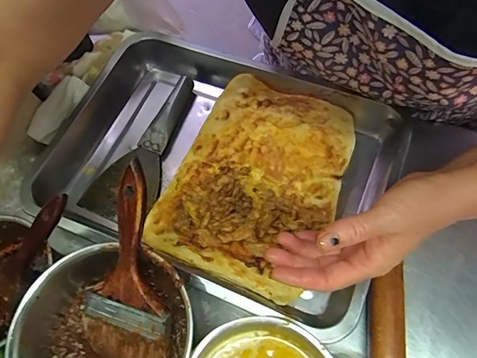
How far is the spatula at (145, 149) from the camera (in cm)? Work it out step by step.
Endpoints: (191, 78), (104, 217)
True span: about 21.0 cm
Apparent span = sqrt((191 - 104)^2 + (217 - 78)^2) = 164 px
Focal length: about 380 px
Distance from the camera = focal length * true span / apparent span = 380 * 21.0 / 164 = 48.7 cm
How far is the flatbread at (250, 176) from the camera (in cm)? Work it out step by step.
Endpoints: (298, 94), (216, 276)
True span: about 23.7 cm
Apparent span = sqrt((298 - 216)^2 + (276 - 94)^2) = 200 px
Distance from the camera = focal length * true span / apparent span = 380 * 23.7 / 200 = 45.0 cm
